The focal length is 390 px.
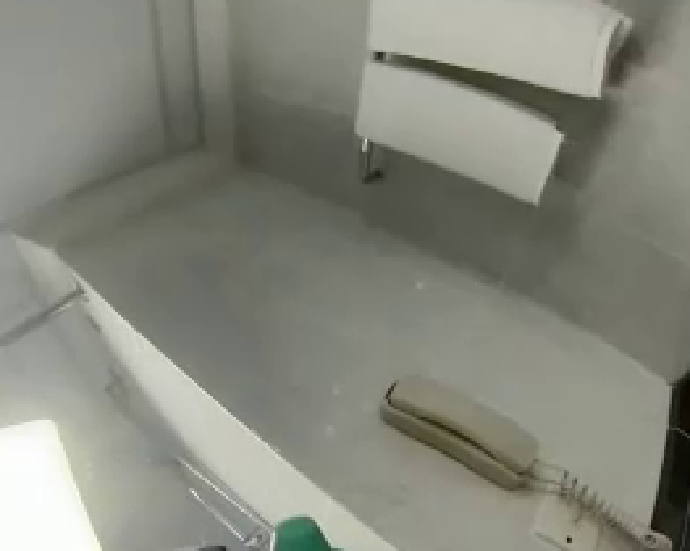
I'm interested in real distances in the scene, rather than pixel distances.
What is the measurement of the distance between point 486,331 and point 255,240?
504 mm

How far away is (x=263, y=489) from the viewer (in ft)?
2.012

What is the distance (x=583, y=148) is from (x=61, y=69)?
101.0 centimetres

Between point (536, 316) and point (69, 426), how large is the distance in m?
1.261

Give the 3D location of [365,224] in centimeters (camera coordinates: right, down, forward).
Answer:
(4.9, -12.0, 93.5)

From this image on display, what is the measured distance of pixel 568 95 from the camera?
0.587 metres

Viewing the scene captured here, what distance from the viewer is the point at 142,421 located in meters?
1.007

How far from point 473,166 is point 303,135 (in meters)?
0.467

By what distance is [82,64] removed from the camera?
2.419ft

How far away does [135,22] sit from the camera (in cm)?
79.0

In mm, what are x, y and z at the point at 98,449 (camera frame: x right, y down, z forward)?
(-696, 473, 921)

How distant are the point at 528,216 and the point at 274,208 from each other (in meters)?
0.565

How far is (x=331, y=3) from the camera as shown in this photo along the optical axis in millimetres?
754

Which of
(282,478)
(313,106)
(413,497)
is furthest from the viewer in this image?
(313,106)

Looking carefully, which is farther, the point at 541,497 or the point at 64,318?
the point at 64,318

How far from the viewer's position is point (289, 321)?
667 millimetres

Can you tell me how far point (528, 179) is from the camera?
1.968 ft

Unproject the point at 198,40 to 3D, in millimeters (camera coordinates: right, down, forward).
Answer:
(-364, -618, 940)

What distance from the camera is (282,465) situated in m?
0.485

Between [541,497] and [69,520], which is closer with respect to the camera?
[541,497]

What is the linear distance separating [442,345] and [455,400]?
17.2 centimetres

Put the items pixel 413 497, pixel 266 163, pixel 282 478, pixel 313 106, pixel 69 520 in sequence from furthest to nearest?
1. pixel 266 163
2. pixel 313 106
3. pixel 69 520
4. pixel 282 478
5. pixel 413 497
